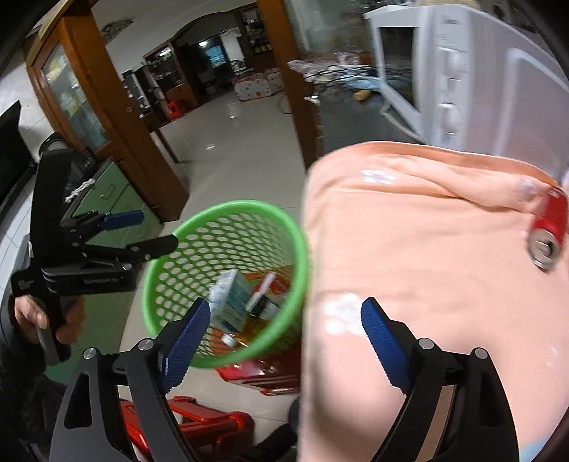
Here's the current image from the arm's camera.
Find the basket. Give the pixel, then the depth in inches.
228,206, 14.2 inches

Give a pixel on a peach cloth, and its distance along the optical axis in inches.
427,249, 7.3 inches

